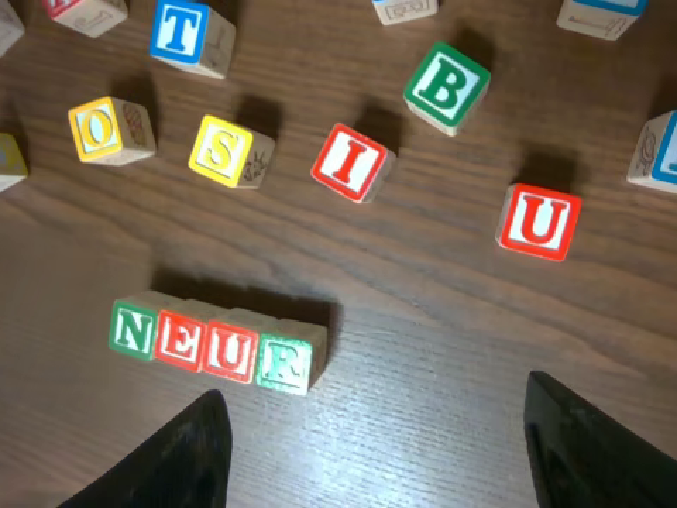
Would you say the end effector should go up or down, in its camera view, to point directly at the block located at (x=446, y=89)? Up.
what's the in-plane offset to the red-edged cube located at (x=540, y=212) from the tool tip's line Right: 8.0 centimetres; up: 0.2 centimetres.
How far am I from the yellow cube located at (x=233, y=150), measured at the fingertips? Around 17.8 centimetres.
find the forward offset of the block located at (x=446, y=89) from the fingertips along the gripper's axis Around 15.0 centimetres.
What lateral offset do the fingertips have to make up to be aligned with the block located at (x=446, y=89)? Right: 3.8 centimetres.
How far does the TCP still need to travel forward to reach the level of the red-edged cube located at (x=540, y=212)? Around 12.4 centimetres.
